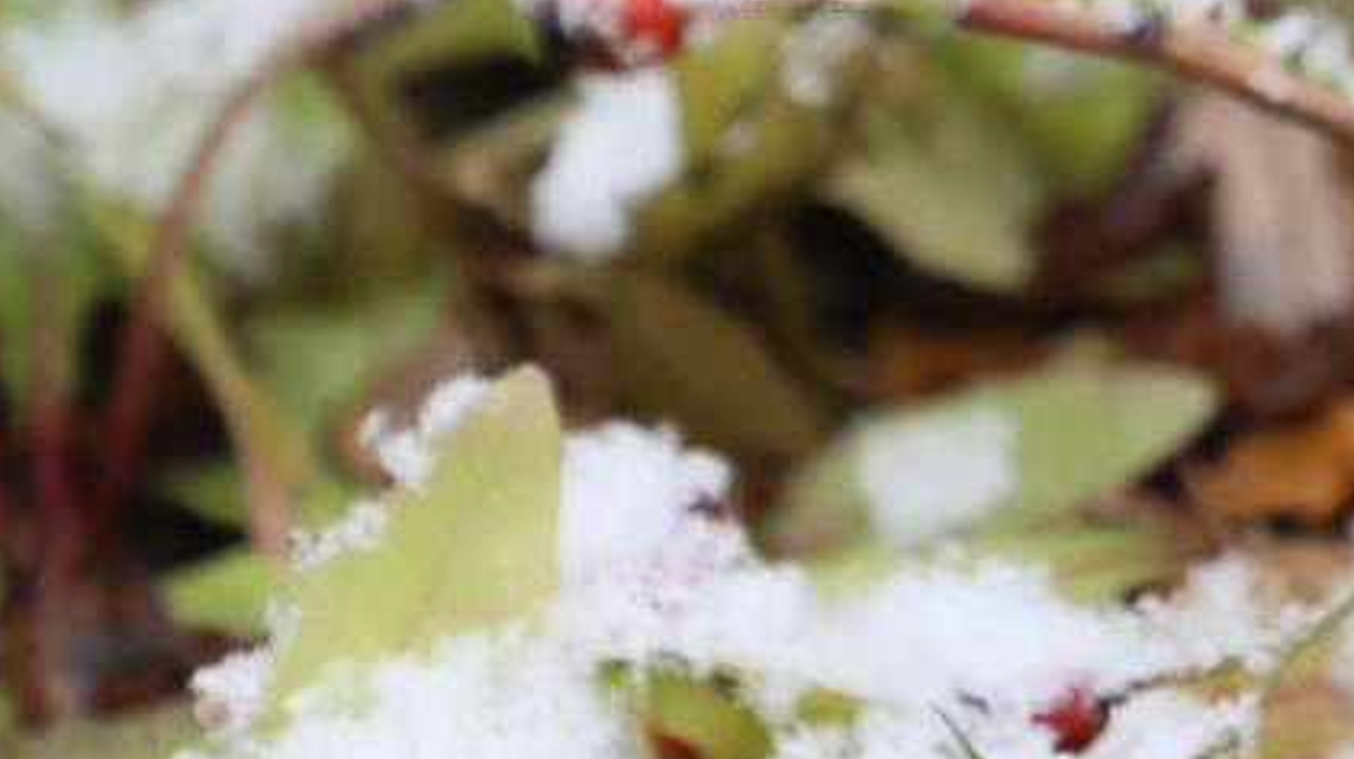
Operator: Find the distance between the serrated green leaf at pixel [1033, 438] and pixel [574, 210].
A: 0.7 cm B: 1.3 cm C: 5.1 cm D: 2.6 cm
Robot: C
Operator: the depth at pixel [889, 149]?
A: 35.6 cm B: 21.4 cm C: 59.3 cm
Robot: A
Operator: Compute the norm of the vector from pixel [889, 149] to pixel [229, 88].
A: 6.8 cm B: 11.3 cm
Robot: A
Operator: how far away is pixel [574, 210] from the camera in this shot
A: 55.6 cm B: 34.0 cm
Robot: B
